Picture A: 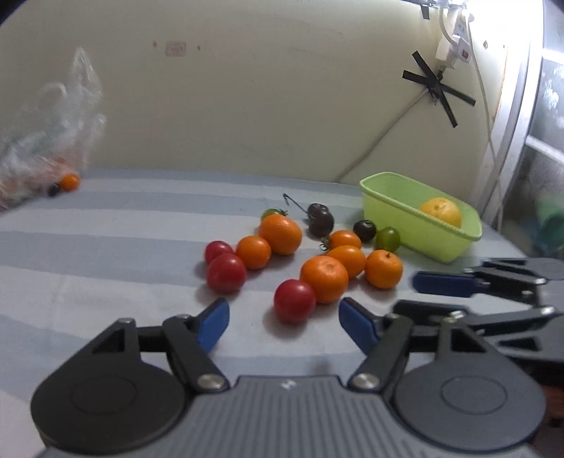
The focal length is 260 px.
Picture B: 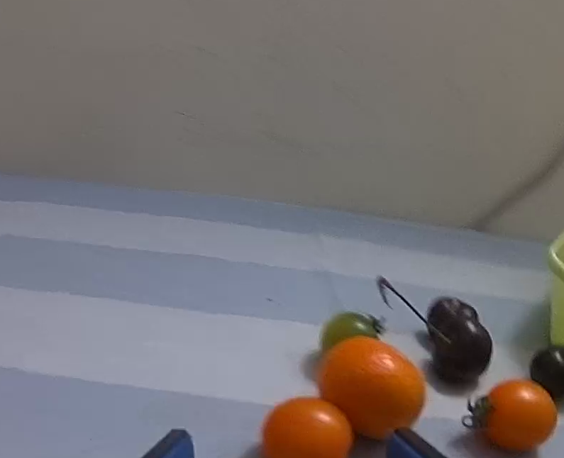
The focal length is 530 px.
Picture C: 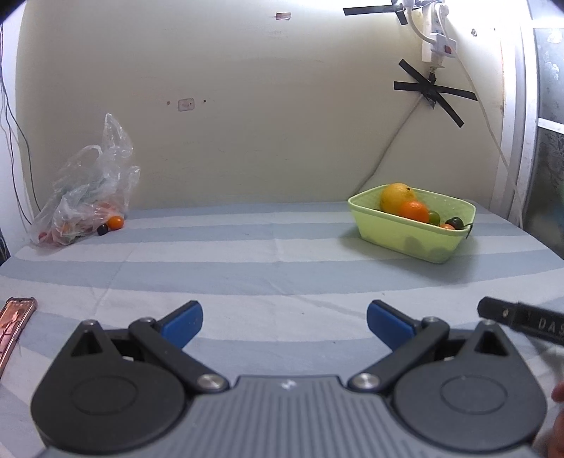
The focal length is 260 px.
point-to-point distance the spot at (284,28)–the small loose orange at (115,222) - 494mm
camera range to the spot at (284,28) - 376mm
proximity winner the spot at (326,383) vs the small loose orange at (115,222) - The spot at (326,383)
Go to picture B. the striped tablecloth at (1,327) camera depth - 213mm
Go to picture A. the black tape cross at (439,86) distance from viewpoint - 416mm
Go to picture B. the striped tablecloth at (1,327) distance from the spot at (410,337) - 200mm
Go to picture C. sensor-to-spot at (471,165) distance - 511mm
